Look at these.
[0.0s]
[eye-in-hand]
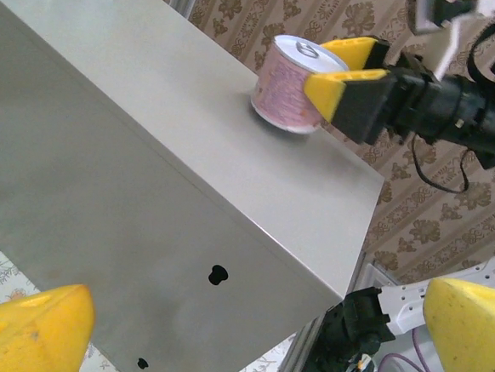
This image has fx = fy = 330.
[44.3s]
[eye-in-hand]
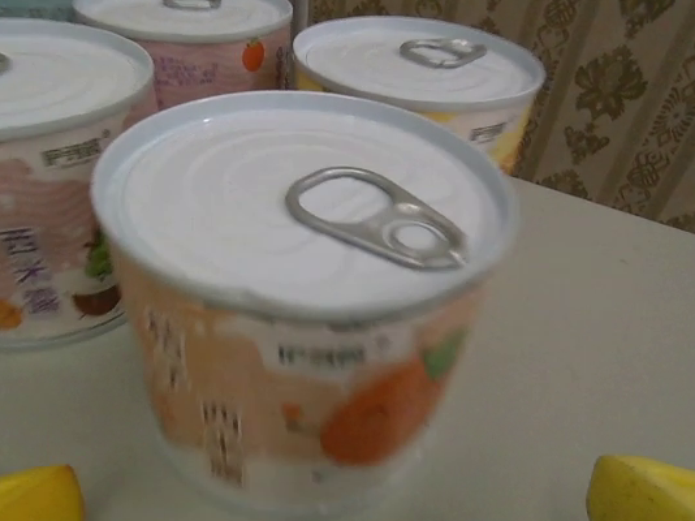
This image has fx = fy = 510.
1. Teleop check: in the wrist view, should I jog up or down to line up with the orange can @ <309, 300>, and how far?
up 42 millimetres
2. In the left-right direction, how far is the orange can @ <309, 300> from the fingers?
left 4 millimetres
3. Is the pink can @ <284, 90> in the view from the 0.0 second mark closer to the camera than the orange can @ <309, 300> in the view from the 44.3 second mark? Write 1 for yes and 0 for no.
0
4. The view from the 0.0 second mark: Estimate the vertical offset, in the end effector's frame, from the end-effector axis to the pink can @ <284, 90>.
up 13 millimetres
